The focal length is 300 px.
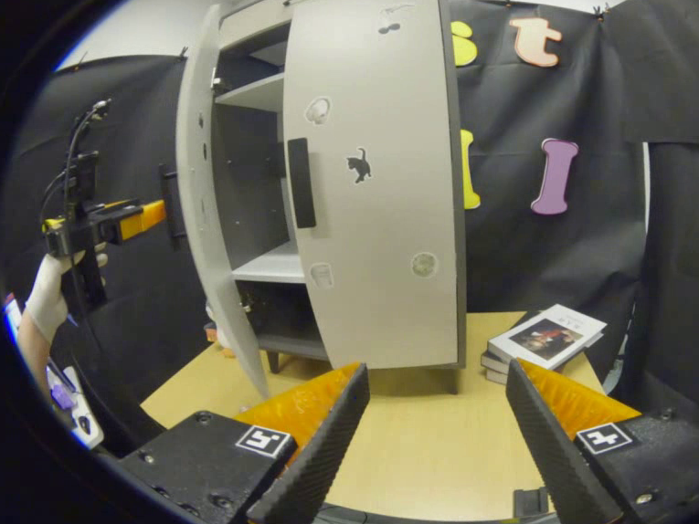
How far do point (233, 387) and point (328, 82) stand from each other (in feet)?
2.856

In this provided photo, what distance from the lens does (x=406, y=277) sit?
1.544ft

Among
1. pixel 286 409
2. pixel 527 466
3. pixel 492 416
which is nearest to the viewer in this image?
pixel 286 409

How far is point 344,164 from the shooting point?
0.411 meters

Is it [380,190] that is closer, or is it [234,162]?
[380,190]

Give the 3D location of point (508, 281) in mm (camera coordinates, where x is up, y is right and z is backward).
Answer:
(-86, 568, -949)

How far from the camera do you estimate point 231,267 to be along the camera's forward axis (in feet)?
2.108

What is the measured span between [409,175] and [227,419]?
40.5 centimetres

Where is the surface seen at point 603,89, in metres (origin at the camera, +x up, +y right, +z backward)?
(0.695, 0.806, -0.543)

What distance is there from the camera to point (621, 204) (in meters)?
0.657

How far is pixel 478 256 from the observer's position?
3.111 feet

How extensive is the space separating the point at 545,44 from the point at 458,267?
99.4 cm

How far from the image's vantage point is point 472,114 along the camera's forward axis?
31.22 inches

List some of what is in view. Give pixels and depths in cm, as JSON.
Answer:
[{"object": "pale wooden tabletop", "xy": [429, 445], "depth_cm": 45.7}, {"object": "small grey two-door cabinet", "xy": [384, 190], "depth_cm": 42.0}]

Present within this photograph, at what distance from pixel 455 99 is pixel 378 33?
183mm

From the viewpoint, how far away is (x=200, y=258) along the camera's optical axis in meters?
0.470

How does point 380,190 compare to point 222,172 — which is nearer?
point 380,190

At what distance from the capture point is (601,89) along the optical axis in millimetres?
549
